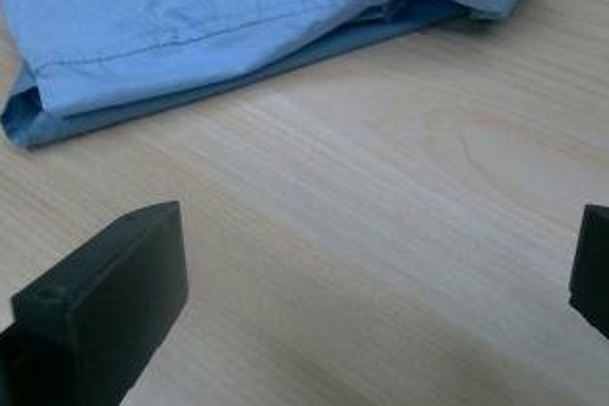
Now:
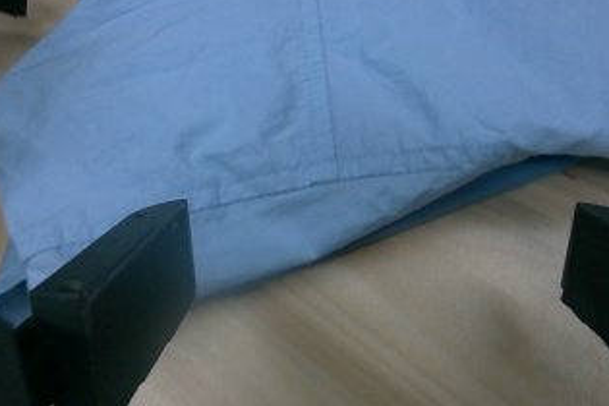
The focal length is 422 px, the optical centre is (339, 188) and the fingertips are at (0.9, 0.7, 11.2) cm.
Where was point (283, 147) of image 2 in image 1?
[222, 4]
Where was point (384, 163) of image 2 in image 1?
[289, 8]
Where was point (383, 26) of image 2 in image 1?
out of view
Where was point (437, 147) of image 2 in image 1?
out of view
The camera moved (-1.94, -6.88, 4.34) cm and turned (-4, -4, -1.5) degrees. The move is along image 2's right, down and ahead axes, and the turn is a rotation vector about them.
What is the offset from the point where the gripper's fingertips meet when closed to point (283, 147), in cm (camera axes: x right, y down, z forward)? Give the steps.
Same point in image 1: (222, 4)
Lens distortion: small
Without the rotation = (222, 4) rotated by (4, 4, 1.5) degrees = (255, -31)
Parallax in y = -31 - 147 = -178 px
Pixels from centre = -31 - 188 = -219 px
Depth = (focal length × move down - pixels from centre × move ahead) / parallax = (422 × (-6.88) - (-219) × 4.34) / (-178) = (-2903.36 - (-950.46)) / (-178) = -1952.9 / (-178) = 11.0 cm
Right of the camera = (x - centre x) × depth / focal length = (283 - 339) × 11.0 / 422 = -1.5 cm
Down from the camera = (y - centre y) × depth / focal length = (147 - 188) × 11.0 / 422 = -1.1 cm
Offset = (right, down, depth) - fingertips = (-1.5, -1.1, 11.0) - (0.9, 0.7, 11.2) = (-2.4, -1.8, -0.2) cm
If I closed now, would that point be between the fingertips? maybe
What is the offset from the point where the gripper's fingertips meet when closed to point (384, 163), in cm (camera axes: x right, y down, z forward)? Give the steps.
Same point in image 1: (289, 8)
Lens distortion: small
Without the rotation = (289, 8) rotated by (4, 4, 1.5) degrees = (323, -28)
Parallax in y = -28 - 163 = -191 px
Pixels from centre = -28 - 188 = -216 px
Depth = (focal length × move down - pixels from centre × move ahead) / parallax = (422 × (-6.88) - (-216) × 4.34) / (-191) = (-2903.36 - (-937.44)) / (-191) = -1965.92 / (-191) = 10.3 cm
Right of the camera = (x - centre x) × depth / focal length = (384 - 339) × 10.3 / 422 = 1.1 cm
Down from the camera = (y - centre y) × depth / focal length = (163 - 188) × 10.3 / 422 = -0.6 cm
Offset = (right, down, depth) - fingertips = (1.1, -0.6, 10.3) - (0.9, 0.7, 11.2) = (0.2, -1.3, -0.9) cm
If I closed now, would that point be between the fingertips? maybe
